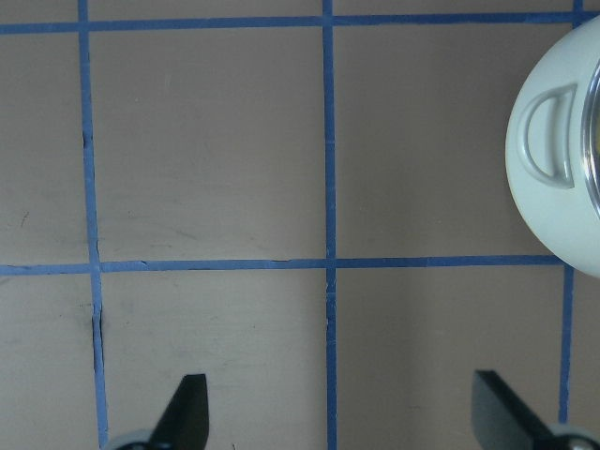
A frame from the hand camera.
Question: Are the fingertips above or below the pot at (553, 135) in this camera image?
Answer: below

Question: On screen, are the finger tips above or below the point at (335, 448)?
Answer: above

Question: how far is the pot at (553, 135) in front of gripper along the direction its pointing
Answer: ~16.8 cm

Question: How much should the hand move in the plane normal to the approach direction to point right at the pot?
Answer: 17.1 cm right, then 10.7 cm up

